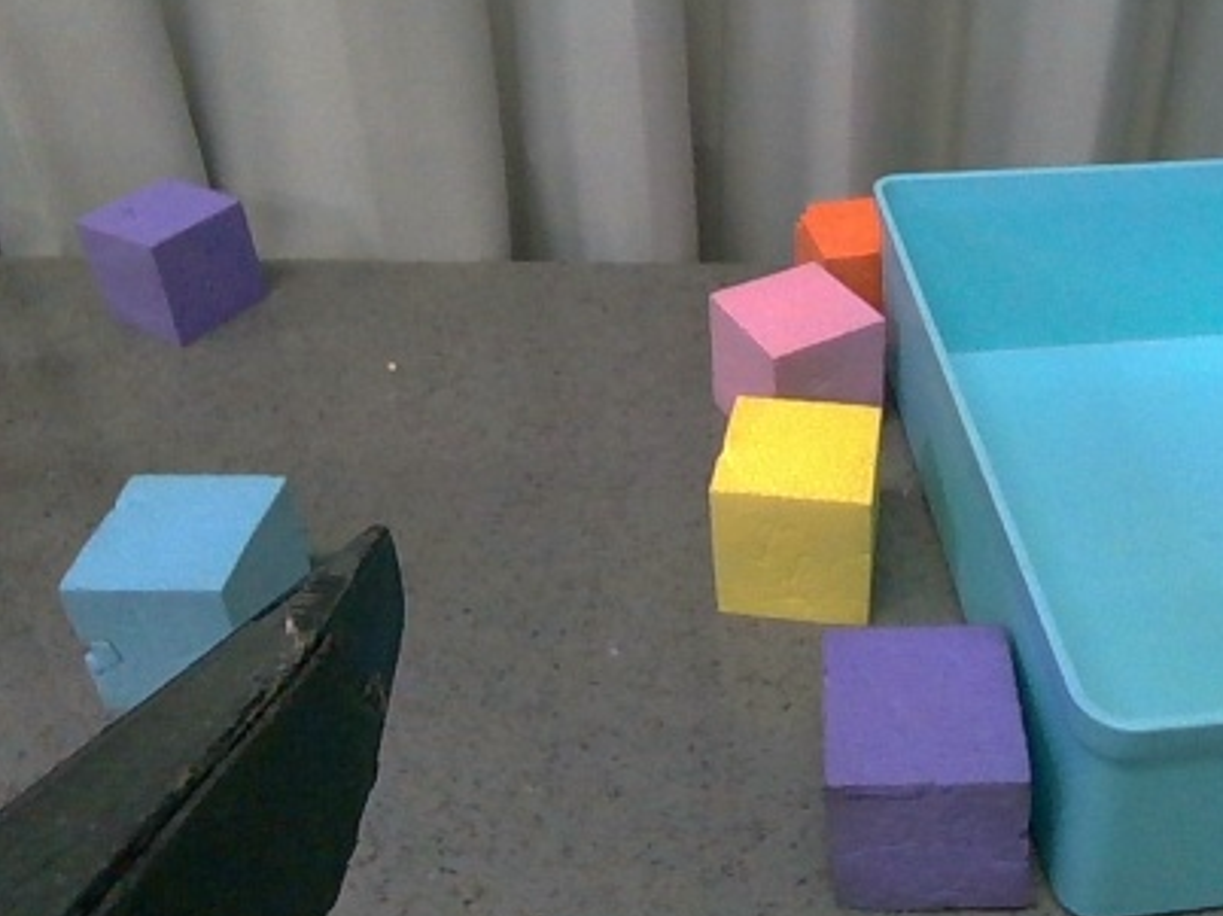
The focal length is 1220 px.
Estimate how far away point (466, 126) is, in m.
0.68
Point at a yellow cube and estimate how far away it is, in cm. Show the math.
Location: (795, 479)
Edge pixels: (785, 616), (801, 401)
Apparent size = sqrt((801 - 785)^2 + (616 - 401)^2) = 216 px
Physical size: about 8.2 cm
Distance = focal length * physical size / apparent size = 1220 * 8.2 / 216 = 46.3 cm
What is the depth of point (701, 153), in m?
0.73
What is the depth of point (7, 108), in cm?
65.5
